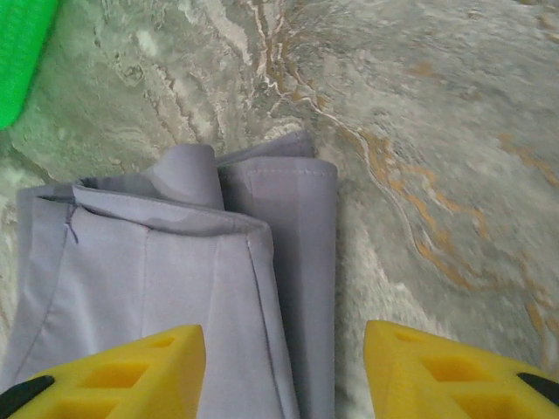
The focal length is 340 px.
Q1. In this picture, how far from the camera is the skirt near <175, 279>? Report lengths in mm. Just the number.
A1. 164

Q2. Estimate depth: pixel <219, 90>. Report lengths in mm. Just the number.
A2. 208

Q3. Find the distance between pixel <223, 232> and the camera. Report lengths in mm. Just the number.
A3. 146

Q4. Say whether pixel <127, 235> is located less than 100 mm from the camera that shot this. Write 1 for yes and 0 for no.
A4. 0

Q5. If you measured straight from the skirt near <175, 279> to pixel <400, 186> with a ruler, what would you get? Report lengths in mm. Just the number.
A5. 113

